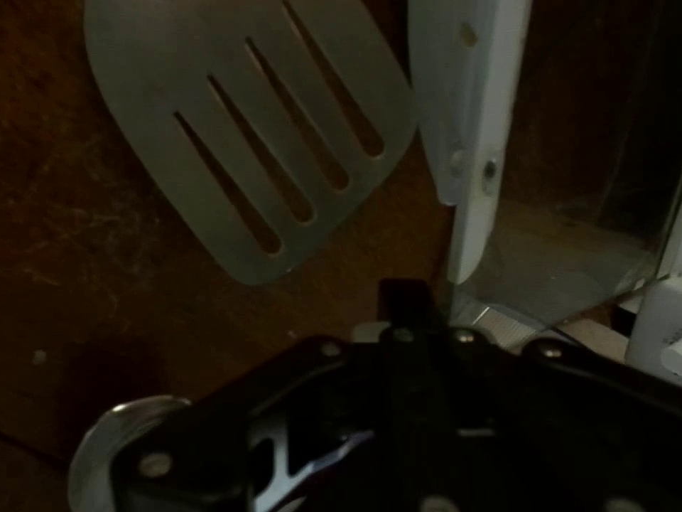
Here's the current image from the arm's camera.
Q: what is distance of the slotted spatula near [278, 134] to the camera
A) 8.5 centimeters
B) 5.3 centimeters
C) 13.7 centimeters
A: C) 13.7 centimeters
Q: how much further is pixel [253, 330] than pixel [176, 140] from the cam
A) 8.7 centimeters
B) 5.2 centimeters
A: B) 5.2 centimeters
Q: What's the distance between pixel [176, 140] and pixel [639, 229]?
A) 28.3 centimeters
B) 13.0 centimeters
A: A) 28.3 centimeters
Q: Give me the depth of pixel [492, 106].
A) 25.1 centimeters
B) 12.0 centimeters
C) 109.7 centimeters
D) 52.5 centimeters
A: B) 12.0 centimeters
Q: For my depth test, please say which of pixel [496, 153] and pixel [639, 229] is the farther object.
A) pixel [496, 153]
B) pixel [639, 229]
A: B) pixel [639, 229]
